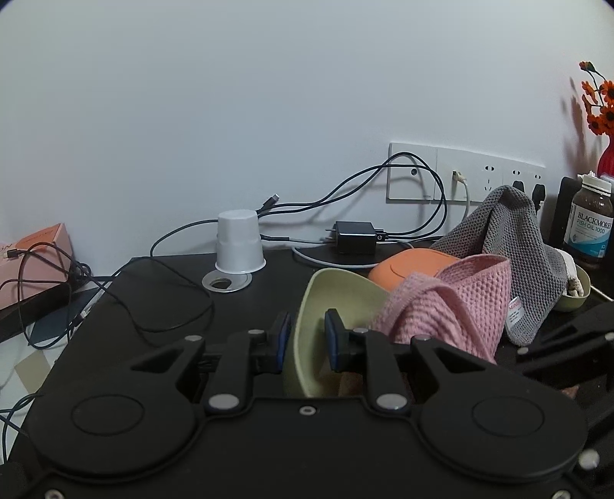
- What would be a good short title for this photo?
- Robot gripper at a cluttered table
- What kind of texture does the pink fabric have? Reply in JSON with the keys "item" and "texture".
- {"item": "pink cloth", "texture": "waffle-like"}
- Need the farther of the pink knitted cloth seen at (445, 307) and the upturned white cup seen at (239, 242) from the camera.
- the upturned white cup
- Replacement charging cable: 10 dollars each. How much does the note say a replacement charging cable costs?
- A replacement charging cable costs 10 dollars.
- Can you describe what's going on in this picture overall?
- A black gripper reaches in from the bottom of the view towards a cluttered dark table against a plain pale wall. On the table are a pale green container, pink and grey cloths, a white cup and a tangle of black cables. Wall sockets, a brown bottle and some orange flowers are visible towards the right.
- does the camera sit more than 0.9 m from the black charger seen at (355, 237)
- no
